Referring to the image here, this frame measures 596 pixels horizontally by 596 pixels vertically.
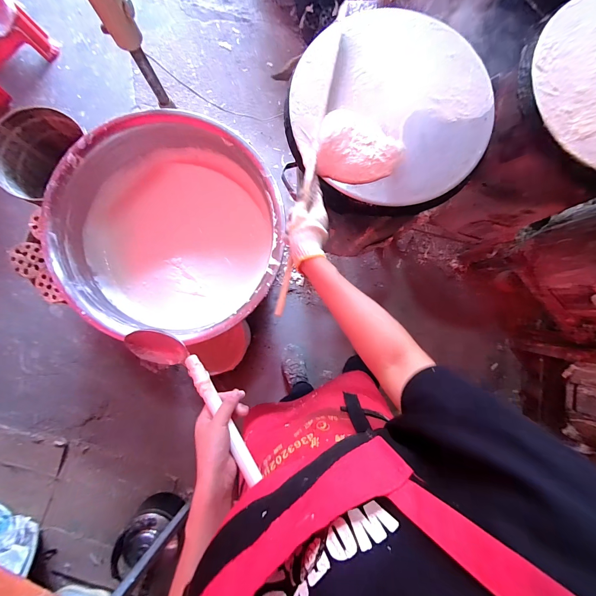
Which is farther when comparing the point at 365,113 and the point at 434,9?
the point at 434,9

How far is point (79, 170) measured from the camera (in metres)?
0.673

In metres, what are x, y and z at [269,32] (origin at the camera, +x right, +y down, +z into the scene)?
(-0.145, -1.356, 1.482)

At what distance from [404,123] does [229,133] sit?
38.1cm

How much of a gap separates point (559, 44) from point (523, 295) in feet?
3.683

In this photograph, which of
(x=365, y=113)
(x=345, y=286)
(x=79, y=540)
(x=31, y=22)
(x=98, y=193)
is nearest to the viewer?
(x=345, y=286)

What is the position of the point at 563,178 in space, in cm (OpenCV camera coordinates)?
(58.5, -26.3, 63.9)

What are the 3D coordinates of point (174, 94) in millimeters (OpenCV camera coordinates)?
(-639, -1055, 1499)

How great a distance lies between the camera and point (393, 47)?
543mm

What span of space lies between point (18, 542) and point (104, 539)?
0.307 m

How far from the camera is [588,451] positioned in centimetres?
102.8

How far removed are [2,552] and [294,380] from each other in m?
1.305

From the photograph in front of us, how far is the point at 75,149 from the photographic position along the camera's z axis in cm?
65.2

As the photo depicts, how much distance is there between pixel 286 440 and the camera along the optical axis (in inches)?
19.11

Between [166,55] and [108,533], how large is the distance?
7.618ft

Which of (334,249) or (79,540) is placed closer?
(334,249)

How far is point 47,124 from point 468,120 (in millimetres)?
1335

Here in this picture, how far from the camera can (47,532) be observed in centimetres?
126.6

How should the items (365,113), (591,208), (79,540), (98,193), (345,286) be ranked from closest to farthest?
(345,286) < (365,113) < (98,193) < (591,208) < (79,540)

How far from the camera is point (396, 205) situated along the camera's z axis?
54.0cm

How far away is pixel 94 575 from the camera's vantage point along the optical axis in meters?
1.289

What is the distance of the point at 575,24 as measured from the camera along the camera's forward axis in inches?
21.74

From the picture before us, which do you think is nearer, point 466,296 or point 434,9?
point 434,9
